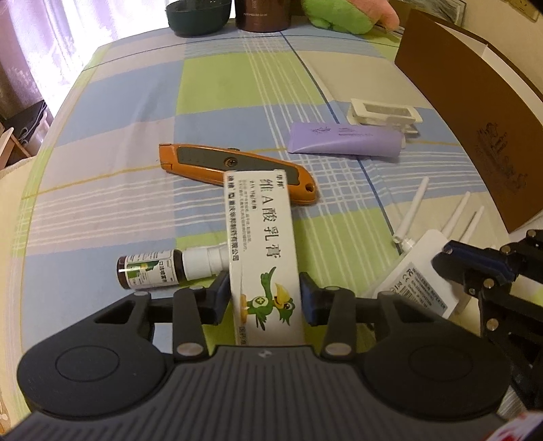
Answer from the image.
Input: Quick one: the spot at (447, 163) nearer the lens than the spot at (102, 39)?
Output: Yep
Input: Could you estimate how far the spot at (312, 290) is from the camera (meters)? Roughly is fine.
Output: 0.11
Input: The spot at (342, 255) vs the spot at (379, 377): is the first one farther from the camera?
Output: Yep
